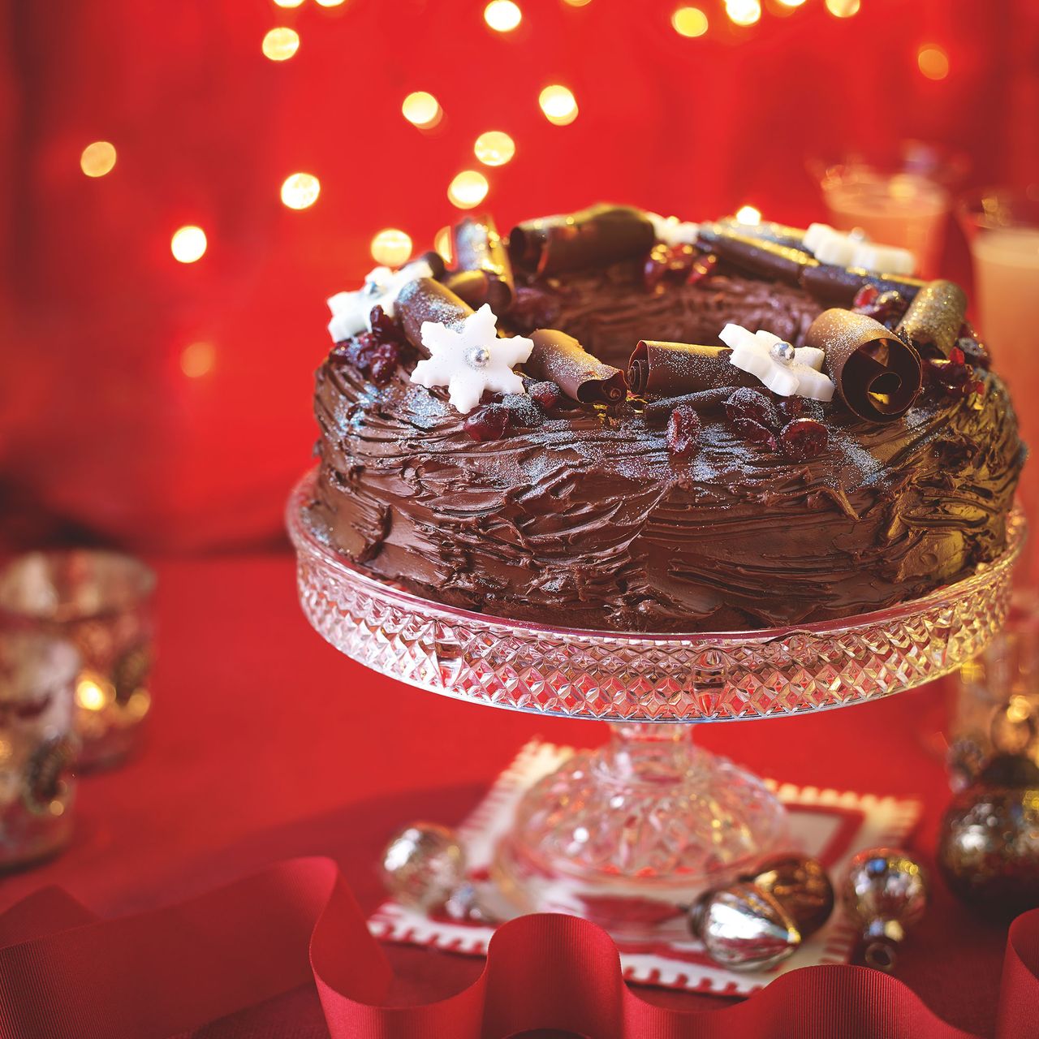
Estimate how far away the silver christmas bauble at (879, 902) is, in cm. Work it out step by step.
Opposite edges: (885, 848), (885, 972)
Real size ≈ 4.4 cm
Apparent size = 972 − 848 = 124 px
Focal length ≈ 3300 px
Depth = focal length × real size / apparent size = 3300 × 4.4 / 124 = 117.1 cm
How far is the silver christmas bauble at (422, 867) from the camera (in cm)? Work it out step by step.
Opposite edges: (423, 823), (423, 913)
Real size ≈ 3.3 cm
Apparent size = 913 − 823 = 90 px
Depth = focal length × real size / apparent size = 3300 × 3.3 / 90 = 121.0 cm
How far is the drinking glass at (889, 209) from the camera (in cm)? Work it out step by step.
Opposite edges: (809, 168), (967, 168)
Real size ≈ 6.8 cm
Apparent size = 967 − 809 = 158 px
Depth = focal length × real size / apparent size = 3300 × 6.8 / 158 = 142.0 cm
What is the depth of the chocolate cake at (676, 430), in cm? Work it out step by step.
Opposite edges: (316, 394), (1023, 448)
Real size ≈ 23.8 cm
Apparent size = √((1023 − 316)² + (448 − 394)²) = 709 px
Depth = focal length × real size / apparent size = 3300 × 23.8 / 709 = 110.8 cm
